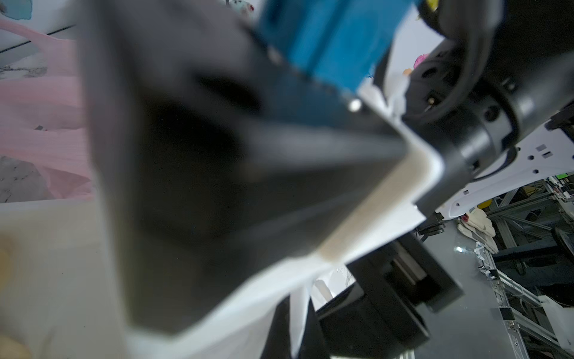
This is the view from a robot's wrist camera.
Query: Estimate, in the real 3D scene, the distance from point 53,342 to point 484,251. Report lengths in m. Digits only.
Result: 1.114
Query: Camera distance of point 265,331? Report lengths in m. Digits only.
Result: 0.265
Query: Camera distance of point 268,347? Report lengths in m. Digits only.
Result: 0.062
